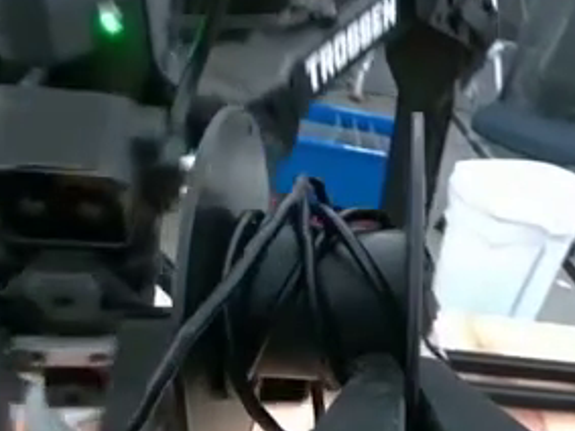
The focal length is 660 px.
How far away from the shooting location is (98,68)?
248 mm

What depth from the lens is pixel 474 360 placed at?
2.433ft

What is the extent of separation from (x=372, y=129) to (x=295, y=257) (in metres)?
2.240

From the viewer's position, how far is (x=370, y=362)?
0.099 m

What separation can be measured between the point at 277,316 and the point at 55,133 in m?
0.114

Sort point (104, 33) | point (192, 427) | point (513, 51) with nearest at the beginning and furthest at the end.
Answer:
point (192, 427) → point (104, 33) → point (513, 51)

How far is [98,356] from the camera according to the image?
239mm

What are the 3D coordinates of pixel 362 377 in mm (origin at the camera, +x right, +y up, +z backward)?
(11, -23, -92)

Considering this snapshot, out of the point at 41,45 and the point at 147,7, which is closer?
the point at 41,45

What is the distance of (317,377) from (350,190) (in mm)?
2007

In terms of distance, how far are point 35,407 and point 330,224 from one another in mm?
490

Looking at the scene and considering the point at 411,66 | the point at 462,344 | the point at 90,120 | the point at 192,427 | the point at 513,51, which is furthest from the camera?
the point at 513,51

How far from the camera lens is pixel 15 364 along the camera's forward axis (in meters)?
0.233

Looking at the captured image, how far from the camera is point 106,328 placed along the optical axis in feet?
0.772

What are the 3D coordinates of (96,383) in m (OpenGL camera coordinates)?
(-0.072, -0.064, -0.251)

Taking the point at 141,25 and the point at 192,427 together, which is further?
the point at 141,25

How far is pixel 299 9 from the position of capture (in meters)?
0.407

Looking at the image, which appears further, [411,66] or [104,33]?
[411,66]

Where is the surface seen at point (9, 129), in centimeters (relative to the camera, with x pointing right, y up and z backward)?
(-8.3, 2.5, -20.7)

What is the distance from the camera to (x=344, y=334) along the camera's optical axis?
0.123 metres

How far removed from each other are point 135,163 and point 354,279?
0.366 feet

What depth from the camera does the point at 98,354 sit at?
238mm

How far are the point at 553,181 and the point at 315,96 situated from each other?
68.65 inches
